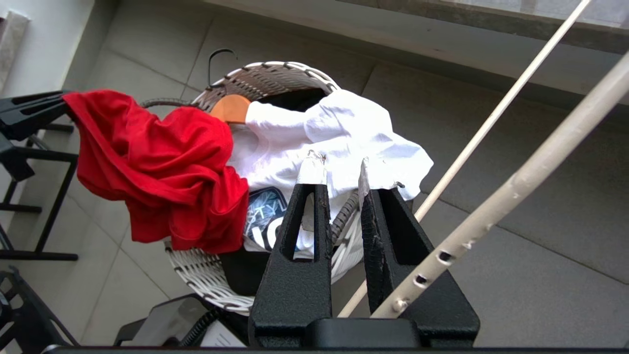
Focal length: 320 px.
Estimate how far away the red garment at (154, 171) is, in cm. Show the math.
Real span ≈ 22.0 cm
Endpoints: (79, 156), (248, 191)
Span in the image = √((248 − 79)² + (191 − 156)²) = 173 px
Distance from the camera = focal length × real span / span in the image = 320 × 22.0 / 173 = 40.7 cm
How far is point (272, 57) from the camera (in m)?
0.871
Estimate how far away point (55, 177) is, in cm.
132.3
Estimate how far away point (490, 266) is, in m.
0.582
